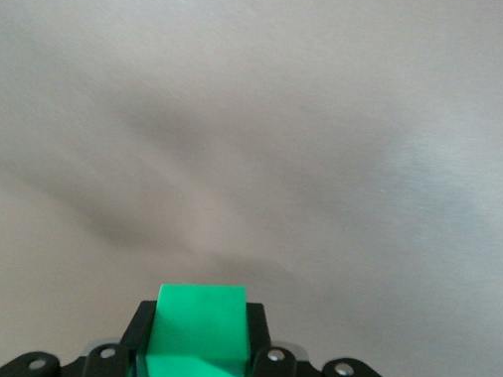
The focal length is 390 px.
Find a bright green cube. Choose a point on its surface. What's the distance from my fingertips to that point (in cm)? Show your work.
Where the fingertips would meet: pixel (200, 341), depth ≈ 16.4 cm
Bright green cube: pixel (198, 344), depth ≈ 12.7 cm
Forward = object depth - fingertip depth = 12.7 - 16.4 = -3.7 cm
Right of the fingertips ≈ 0.2 cm
Down from the fingertips ≈ -1.3 cm
Total distance = √(forward² + right² + down²) = √((-3.7)² + 0.2² + (-1.3)²) = 3.9 cm
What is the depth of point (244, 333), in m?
0.131
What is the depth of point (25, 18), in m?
0.168
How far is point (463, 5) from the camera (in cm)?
15.9
